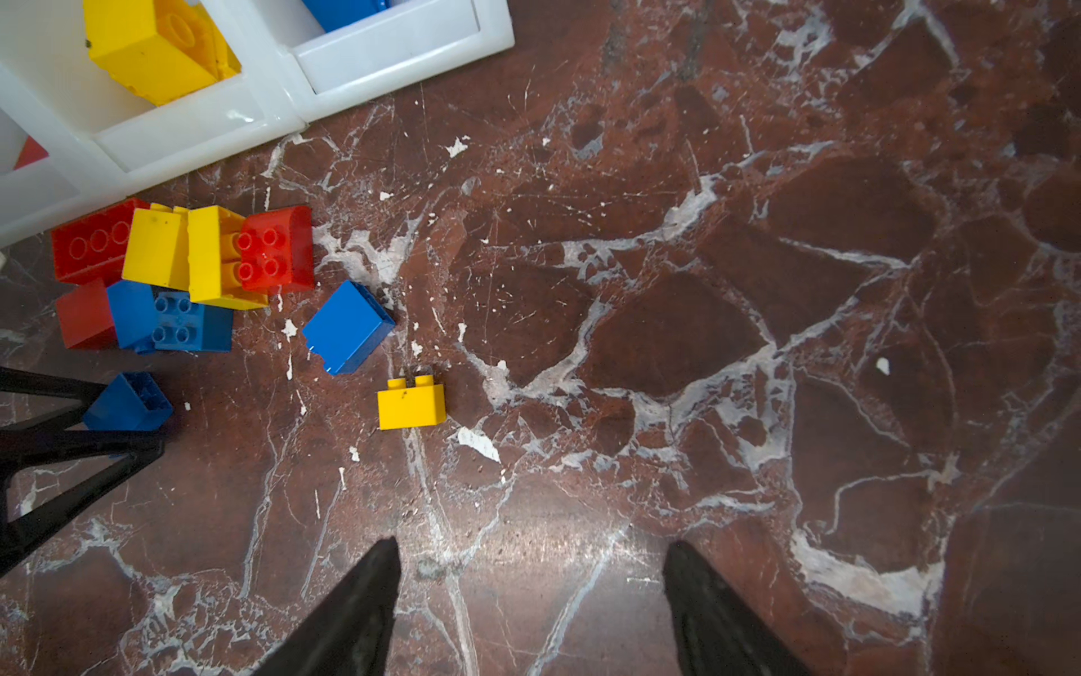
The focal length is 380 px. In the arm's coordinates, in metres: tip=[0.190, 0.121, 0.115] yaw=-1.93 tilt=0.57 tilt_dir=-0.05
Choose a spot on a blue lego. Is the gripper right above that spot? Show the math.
Blue lego: at (351, 325)
Spot straight below the gripper: (564, 456)
Error right in the picture ≈ -0.113 m
Error up in the picture ≈ 0.065 m
Picture right, in the arm's axes = (cos(yaw), sin(yaw)) = (cos(-1.93), sin(-1.93)) = (-0.352, -0.936)
Picture up, in the arm's axes = (-sin(yaw), cos(yaw)) = (0.936, -0.352)
Move = error right · picture right + error up · picture up = -0.113 · (-0.352, -0.936) + 0.065 · (0.936, -0.352) = (0.101, 0.083) m
New position = tip + move = (0.190, 0.121) + (0.101, 0.083) = (0.291, 0.204) m
Length of the move = √(0.101² + 0.083²) = 0.131 m
Lined up (within 0.02 m)? 0.131 ≥ 0.02, so no
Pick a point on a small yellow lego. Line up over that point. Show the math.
Small yellow lego: at (411, 407)
Spot straight below the gripper: (564, 456)
Error right in the picture ≈ -0.077 m
Error up in the picture ≈ 0.024 m
Picture right, in the arm's axes = (cos(yaw), sin(yaw)) = (cos(-1.93), sin(-1.93)) = (-0.352, -0.936)
Picture up, in the arm's axes = (-sin(yaw), cos(yaw)) = (0.936, -0.352)
Move = error right · picture right + error up · picture up = -0.077 · (-0.352, -0.936) + 0.024 · (0.936, -0.352) = (0.050, 0.064) m
New position = tip + move = (0.190, 0.121) + (0.050, 0.064) = (0.240, 0.185) m
Length of the move = √(0.050² + 0.064²) = 0.081 m
Lined up already (within 0.02 m)? 0.081 ≥ 0.02, so no
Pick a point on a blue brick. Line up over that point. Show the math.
Blue brick: at (193, 327)
Spot straight below the gripper: (564, 456)
Error right in the picture ≈ -0.209 m
Error up in the picture ≈ 0.066 m
Picture right, in the arm's axes = (cos(yaw), sin(yaw)) = (cos(-1.93), sin(-1.93)) = (-0.352, -0.936)
Picture up, in the arm's axes = (-sin(yaw), cos(yaw)) = (0.936, -0.352)
Move = error right · picture right + error up · picture up = -0.209 · (-0.352, -0.936) + 0.066 · (0.936, -0.352) = (0.135, 0.172) m
New position = tip + move = (0.190, 0.121) + (0.135, 0.172) = (0.325, 0.293) m
Length of the move = √(0.135² + 0.172²) = 0.219 m
Lined up already (within 0.02 m)? 0.219 ≥ 0.02, so no
